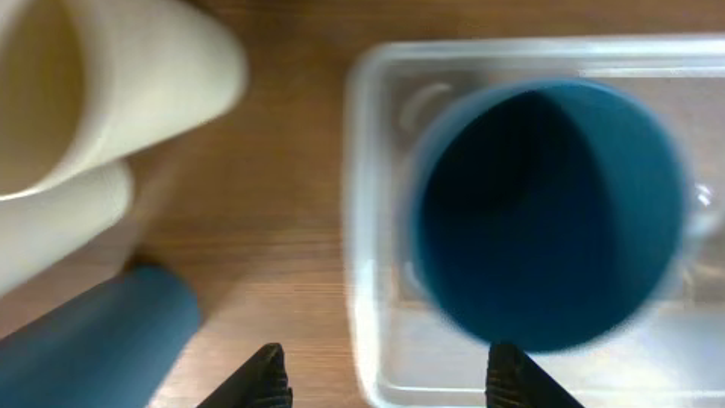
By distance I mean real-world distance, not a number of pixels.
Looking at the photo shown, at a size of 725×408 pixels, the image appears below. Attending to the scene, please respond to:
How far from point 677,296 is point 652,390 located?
100mm

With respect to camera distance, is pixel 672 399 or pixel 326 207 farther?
pixel 326 207

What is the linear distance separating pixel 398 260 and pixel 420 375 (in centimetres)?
8.4

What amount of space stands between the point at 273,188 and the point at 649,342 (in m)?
0.26

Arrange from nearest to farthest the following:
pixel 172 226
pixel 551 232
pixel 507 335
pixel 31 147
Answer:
pixel 507 335 < pixel 31 147 < pixel 551 232 < pixel 172 226

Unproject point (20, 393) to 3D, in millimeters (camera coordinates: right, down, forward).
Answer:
(-141, 78, 212)

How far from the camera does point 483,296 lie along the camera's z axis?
0.19m

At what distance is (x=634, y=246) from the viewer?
0.555 ft

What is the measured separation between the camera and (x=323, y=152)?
0.32m

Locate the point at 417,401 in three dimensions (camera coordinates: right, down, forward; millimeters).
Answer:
(29, 103, 257)

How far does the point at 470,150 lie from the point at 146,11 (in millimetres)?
196

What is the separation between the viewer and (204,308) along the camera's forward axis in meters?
0.36

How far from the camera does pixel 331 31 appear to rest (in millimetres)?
304

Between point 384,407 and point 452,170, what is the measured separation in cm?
14.7

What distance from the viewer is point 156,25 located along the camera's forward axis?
0.20 m

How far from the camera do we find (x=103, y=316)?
283 millimetres

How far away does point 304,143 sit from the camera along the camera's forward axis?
1.061 feet

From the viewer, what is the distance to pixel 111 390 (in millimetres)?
248

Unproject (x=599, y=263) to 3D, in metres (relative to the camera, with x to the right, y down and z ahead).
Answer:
(0.092, 0.023, 0.185)

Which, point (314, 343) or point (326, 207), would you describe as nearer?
point (326, 207)

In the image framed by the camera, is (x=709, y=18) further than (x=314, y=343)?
No

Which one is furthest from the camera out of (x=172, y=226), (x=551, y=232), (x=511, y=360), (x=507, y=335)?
(x=172, y=226)

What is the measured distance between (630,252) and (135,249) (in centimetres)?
31.3
